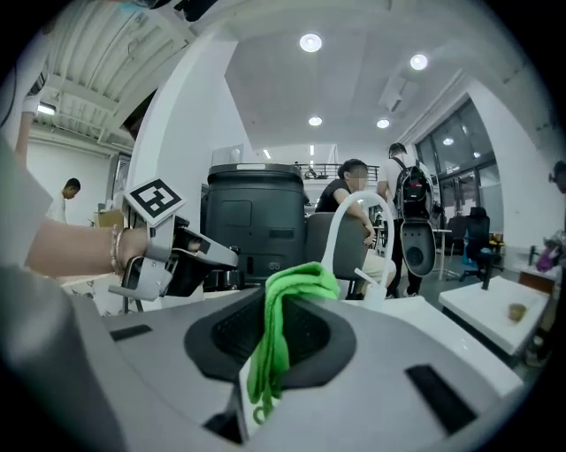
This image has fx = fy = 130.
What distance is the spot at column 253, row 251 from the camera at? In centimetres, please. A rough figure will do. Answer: about 62 centimetres
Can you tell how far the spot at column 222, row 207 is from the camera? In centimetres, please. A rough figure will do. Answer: about 62 centimetres
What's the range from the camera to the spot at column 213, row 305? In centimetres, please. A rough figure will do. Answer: about 7 centimetres
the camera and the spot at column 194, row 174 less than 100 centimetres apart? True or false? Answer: true
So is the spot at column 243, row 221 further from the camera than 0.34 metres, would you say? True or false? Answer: true
